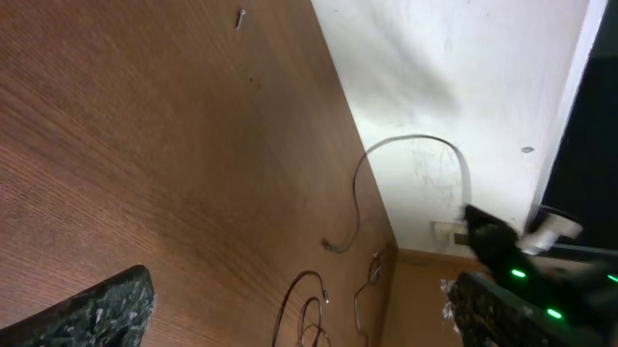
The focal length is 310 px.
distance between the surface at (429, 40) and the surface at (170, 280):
0.49 meters.
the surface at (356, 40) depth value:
0.54 meters.
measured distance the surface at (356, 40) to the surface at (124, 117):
0.42 meters.
